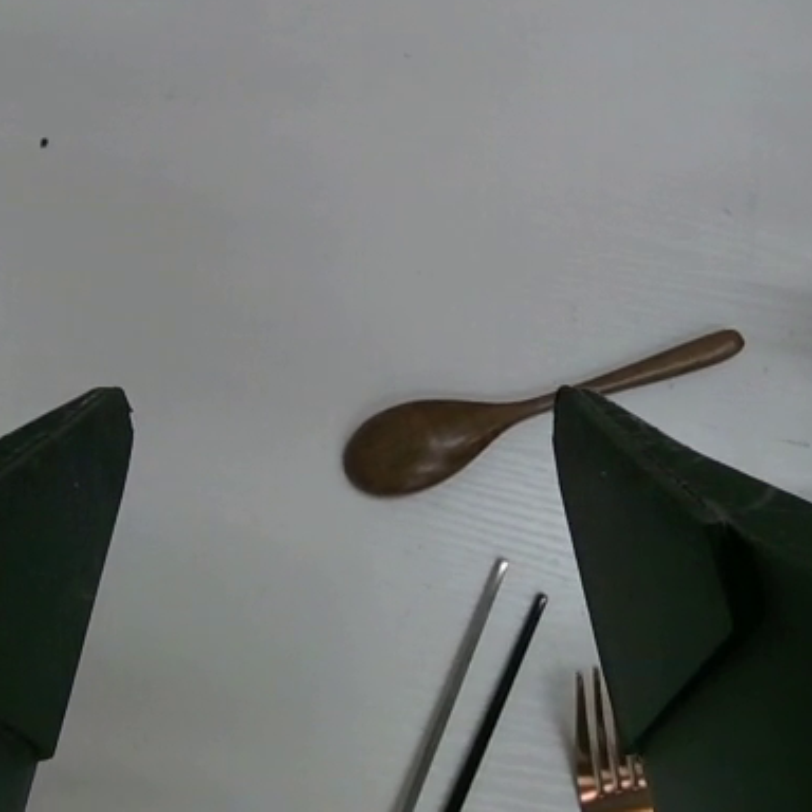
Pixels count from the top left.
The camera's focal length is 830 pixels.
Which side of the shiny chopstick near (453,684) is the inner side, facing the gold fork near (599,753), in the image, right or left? Right.
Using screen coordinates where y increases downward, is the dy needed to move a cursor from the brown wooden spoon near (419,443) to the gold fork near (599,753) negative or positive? Positive.
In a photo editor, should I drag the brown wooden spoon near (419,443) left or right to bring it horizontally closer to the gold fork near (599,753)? Right.
